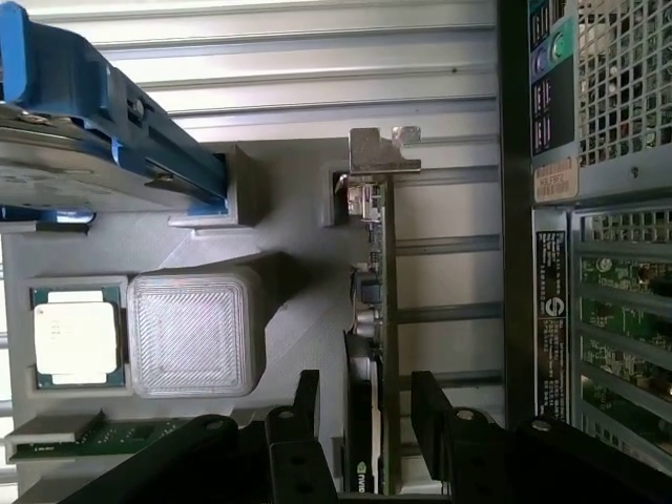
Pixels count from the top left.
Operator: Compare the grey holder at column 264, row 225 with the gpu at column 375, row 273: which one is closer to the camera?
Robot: The gpu
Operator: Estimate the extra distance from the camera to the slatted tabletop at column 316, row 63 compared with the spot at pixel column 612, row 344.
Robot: Approx. 1.7 in
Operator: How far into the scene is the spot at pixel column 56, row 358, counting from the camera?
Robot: Approx. 8.4 in
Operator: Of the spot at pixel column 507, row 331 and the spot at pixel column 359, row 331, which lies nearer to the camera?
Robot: The spot at pixel column 359, row 331
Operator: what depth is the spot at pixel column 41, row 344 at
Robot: Approx. 8.4 in
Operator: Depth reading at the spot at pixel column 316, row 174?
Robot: Approx. 9.0 in
